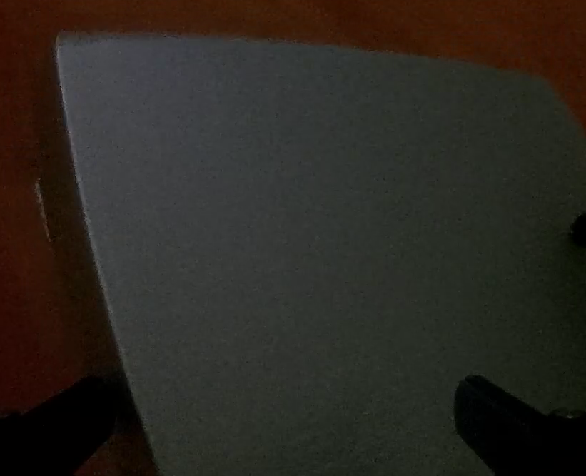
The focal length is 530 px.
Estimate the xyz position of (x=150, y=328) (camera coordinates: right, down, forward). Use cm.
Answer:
(-3.6, 2.3, 12.8)

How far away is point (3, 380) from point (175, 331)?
0.229 m

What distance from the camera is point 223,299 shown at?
0.141m

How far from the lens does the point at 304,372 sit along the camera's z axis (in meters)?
0.140

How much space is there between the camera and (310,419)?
0.436 feet

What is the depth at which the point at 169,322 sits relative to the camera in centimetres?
13.1

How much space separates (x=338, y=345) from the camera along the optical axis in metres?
0.149

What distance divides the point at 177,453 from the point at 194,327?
3.3 centimetres

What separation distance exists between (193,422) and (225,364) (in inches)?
0.71

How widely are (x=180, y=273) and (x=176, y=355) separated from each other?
0.076 feet

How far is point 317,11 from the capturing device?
0.495m

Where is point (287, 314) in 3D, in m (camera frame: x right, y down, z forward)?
(-0.002, 0.021, 0.147)

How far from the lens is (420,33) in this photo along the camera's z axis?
20.32 inches

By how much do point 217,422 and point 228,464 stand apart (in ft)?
0.036

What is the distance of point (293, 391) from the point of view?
0.136 metres

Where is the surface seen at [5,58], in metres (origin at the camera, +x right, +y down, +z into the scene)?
(-0.252, -0.159, 0.396)

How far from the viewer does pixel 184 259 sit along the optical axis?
0.467 ft

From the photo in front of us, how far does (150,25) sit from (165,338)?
0.395 m
